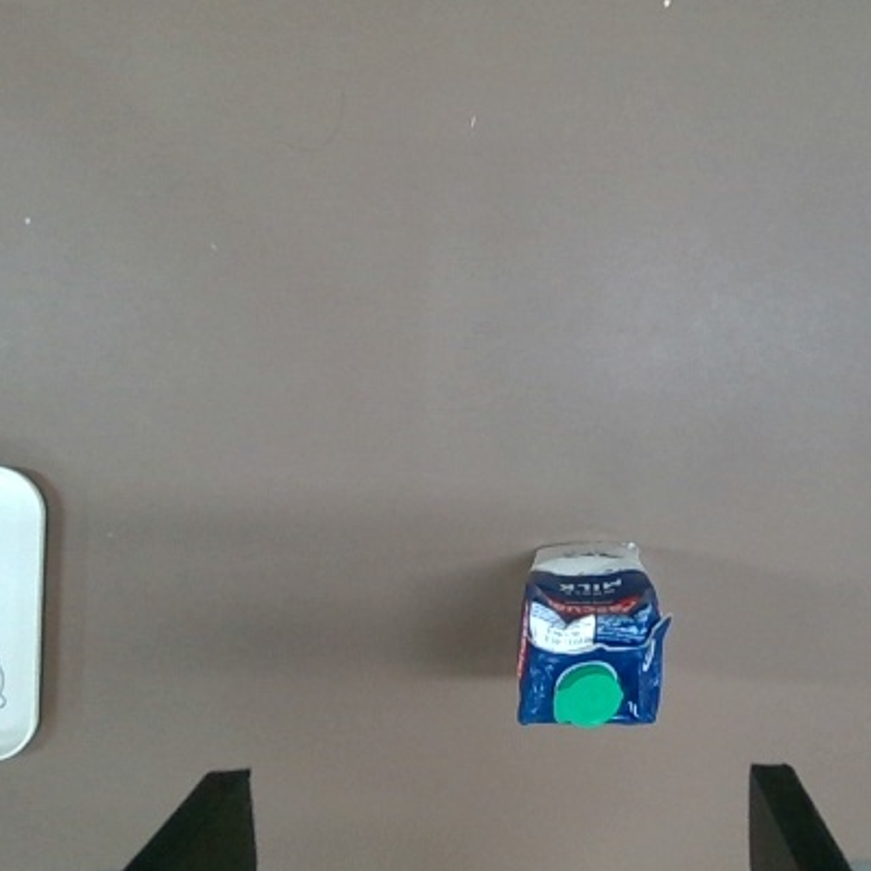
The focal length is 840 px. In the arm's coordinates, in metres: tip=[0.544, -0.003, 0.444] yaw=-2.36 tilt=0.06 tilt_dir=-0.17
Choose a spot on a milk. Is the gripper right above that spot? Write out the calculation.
Milk: pixel (591, 659)
Where the gripper would land: (556, 514)
Error right in the image ≈ 0.021 m
Error up in the image ≈ -0.050 m
Image right, in the arm's axes = (cos(yaw), sin(yaw)) = (cos(-2.36), sin(-2.36)) = (-0.710, -0.704)
Image up, in the arm's axes = (-sin(yaw), cos(yaw)) = (0.704, -0.710)
Move = error right * image right + error up * image up = 0.021 * (-0.710, -0.704) + (-0.050) * (0.704, -0.710) = (-0.050, 0.021) m
New position = tip + move = (0.544, -0.003) + (-0.050, 0.021) = (0.494, 0.018) m
Distance to move = sqrt((-0.050)^2 + 0.021^2) = 0.054 m
Lined up (within 0.02 m)? 0.054 >= 0.02, so no
